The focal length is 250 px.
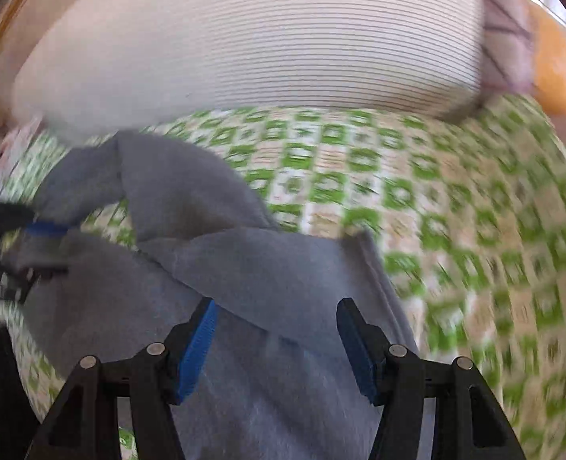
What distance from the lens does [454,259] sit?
0.567 ft

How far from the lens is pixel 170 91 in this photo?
15.05 inches

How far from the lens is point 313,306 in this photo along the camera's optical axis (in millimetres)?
160

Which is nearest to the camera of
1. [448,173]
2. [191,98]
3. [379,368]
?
[379,368]

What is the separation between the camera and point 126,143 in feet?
1.050

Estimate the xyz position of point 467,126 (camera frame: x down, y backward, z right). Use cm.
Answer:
(-15.8, -26.6, 27.7)

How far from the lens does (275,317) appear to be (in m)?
0.160

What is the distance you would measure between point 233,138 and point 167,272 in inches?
7.68

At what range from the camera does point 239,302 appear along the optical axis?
16.8 centimetres

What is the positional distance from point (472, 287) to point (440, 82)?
310 millimetres

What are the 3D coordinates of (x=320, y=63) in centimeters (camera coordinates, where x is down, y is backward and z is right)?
(-25.5, -31.0, 5.9)

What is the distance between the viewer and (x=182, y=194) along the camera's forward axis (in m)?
0.239

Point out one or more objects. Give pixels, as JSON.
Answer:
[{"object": "pants", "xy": [238, 261]}]

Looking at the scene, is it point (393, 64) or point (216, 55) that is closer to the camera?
point (393, 64)

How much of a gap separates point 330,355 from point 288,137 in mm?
240

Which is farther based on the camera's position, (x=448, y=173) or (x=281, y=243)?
(x=448, y=173)

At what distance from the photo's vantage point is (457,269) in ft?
0.549

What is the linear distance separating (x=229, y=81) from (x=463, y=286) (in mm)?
433
